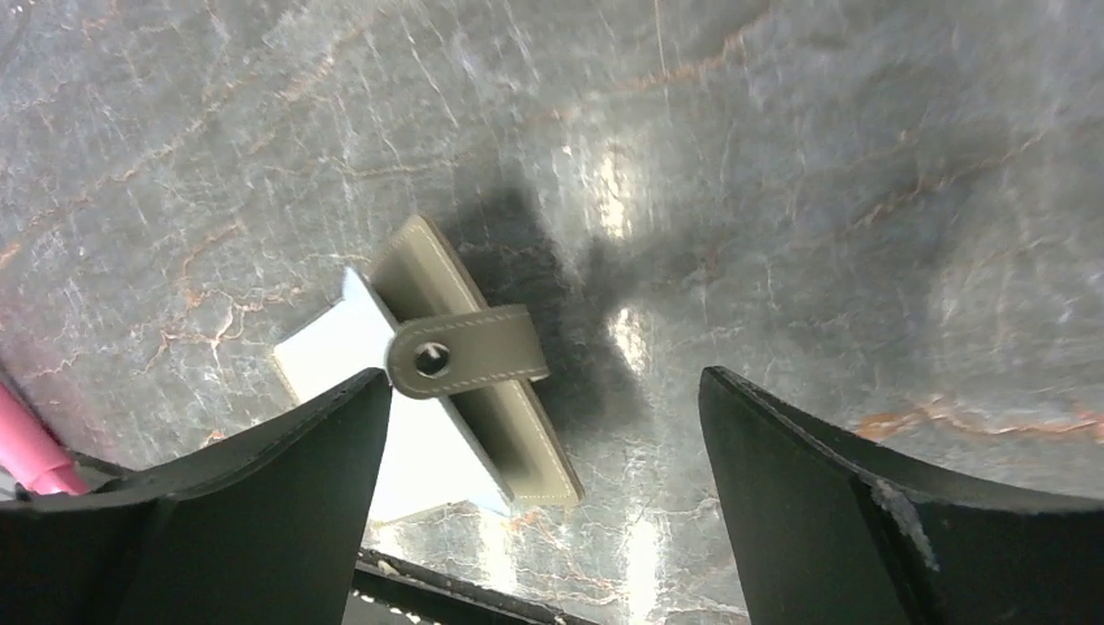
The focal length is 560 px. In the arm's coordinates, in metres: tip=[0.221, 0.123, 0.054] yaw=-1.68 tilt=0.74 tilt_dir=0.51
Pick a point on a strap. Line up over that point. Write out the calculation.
Strap: at (457, 352)
Going straight down, the gripper lands at: (613, 326)
Offset right in the image ≈ -0.023 m
Offset up in the image ≈ 0.007 m (as if seen from straight overhead; perspective puts the point's pixel below the landing spot)
Image right, in the arm's axes = (cos(yaw), sin(yaw)) = (cos(-1.68), sin(-1.68)) = (-0.109, -0.994)
Image up, in the arm's axes = (-sin(yaw), cos(yaw)) = (0.994, -0.109)
Move = offset right * image right + offset up * image up = -0.023 * (-0.109, -0.994) + 0.007 * (0.994, -0.109) = (0.009, 0.022) m
Goal = tip + move = (0.221, 0.123) + (0.009, 0.022) = (0.230, 0.145) m
Distance to move = sqrt(0.009^2 + 0.022^2) = 0.024 m
Lined up before moving (within 0.02 m)? 0.024 >= 0.02, so no
